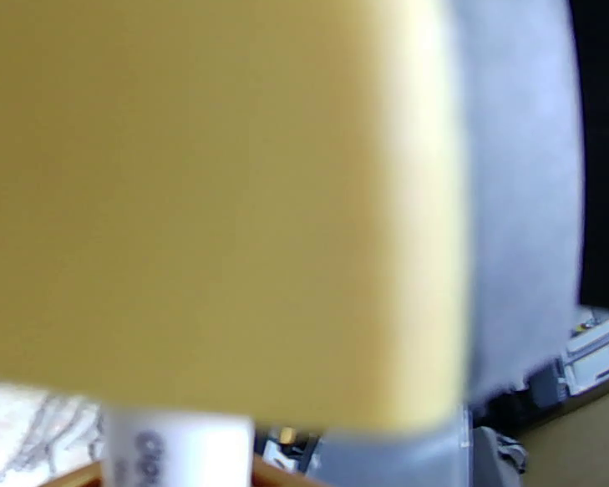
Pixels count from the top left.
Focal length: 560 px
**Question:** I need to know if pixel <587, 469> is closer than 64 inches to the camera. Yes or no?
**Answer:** no

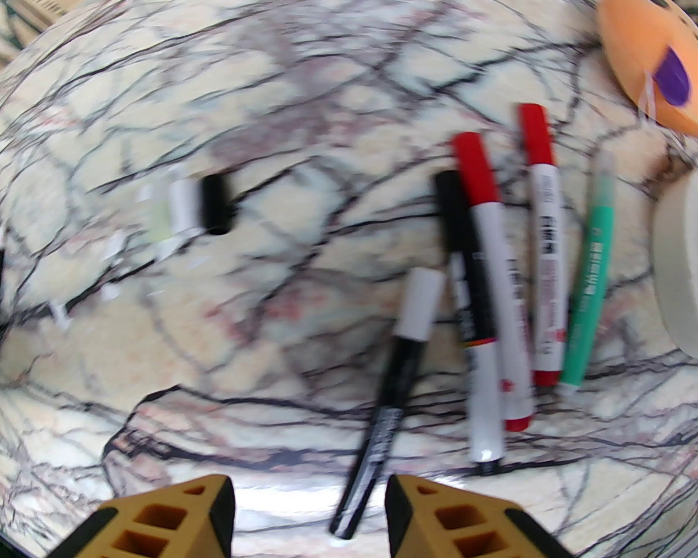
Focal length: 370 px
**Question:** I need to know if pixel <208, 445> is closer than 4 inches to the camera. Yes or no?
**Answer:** no

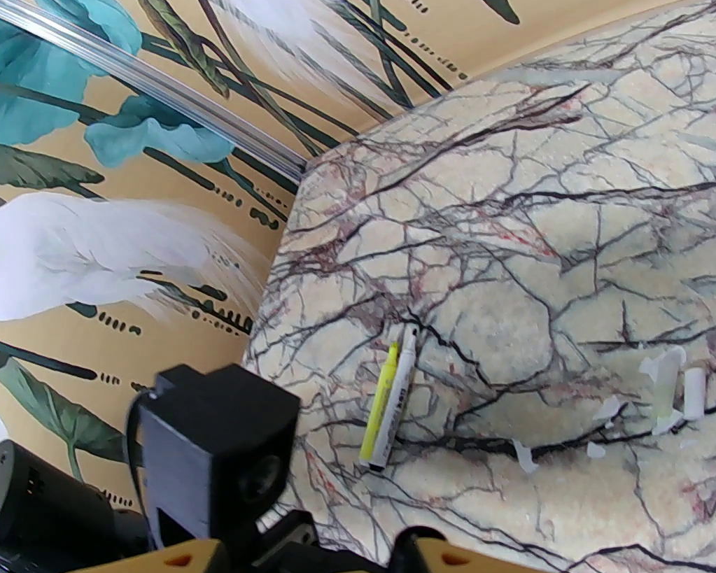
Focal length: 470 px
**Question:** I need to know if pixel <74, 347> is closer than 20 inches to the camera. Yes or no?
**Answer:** no

